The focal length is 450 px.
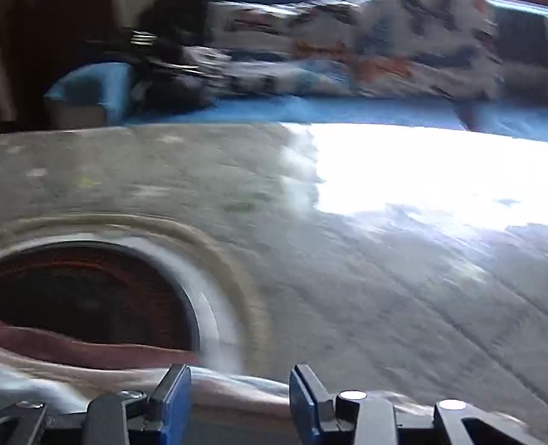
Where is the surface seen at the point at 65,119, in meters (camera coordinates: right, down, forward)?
(-0.676, -0.351, 1.367)

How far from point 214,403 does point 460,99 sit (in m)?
1.644

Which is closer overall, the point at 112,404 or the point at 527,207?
the point at 112,404

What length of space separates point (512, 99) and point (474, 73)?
7.46 inches

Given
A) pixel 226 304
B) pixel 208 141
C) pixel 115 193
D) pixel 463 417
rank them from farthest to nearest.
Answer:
pixel 208 141, pixel 115 193, pixel 226 304, pixel 463 417

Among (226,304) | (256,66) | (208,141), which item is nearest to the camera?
(226,304)

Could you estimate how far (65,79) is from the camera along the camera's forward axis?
4.480ft

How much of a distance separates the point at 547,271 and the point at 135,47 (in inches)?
60.70

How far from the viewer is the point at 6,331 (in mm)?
231

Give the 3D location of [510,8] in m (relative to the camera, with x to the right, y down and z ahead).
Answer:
(0.975, -0.890, 1.540)

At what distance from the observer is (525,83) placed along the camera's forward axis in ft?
5.301

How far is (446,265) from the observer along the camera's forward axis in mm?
267

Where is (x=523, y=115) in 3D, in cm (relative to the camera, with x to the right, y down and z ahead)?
(90.5, -40.4, 144.3)

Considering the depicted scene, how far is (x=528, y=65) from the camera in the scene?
1599 millimetres

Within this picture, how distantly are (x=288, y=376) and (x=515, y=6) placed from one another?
6.457 ft

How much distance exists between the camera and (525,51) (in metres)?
1.585

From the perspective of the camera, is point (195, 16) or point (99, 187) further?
point (195, 16)

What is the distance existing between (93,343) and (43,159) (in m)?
0.300

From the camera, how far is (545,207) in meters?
0.317

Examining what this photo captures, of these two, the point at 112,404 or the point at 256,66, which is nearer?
the point at 112,404

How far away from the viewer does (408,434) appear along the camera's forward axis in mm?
84

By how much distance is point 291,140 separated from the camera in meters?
0.431

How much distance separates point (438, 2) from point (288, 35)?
607 millimetres
